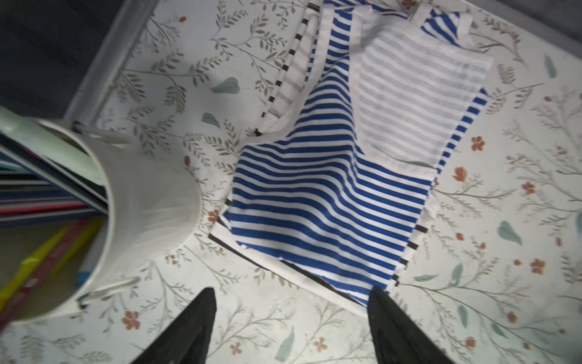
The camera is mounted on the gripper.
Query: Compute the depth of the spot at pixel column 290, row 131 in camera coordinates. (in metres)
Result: 0.201 m
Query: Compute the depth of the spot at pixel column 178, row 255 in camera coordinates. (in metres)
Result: 0.213 m
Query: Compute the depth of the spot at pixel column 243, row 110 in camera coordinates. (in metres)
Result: 0.225 m
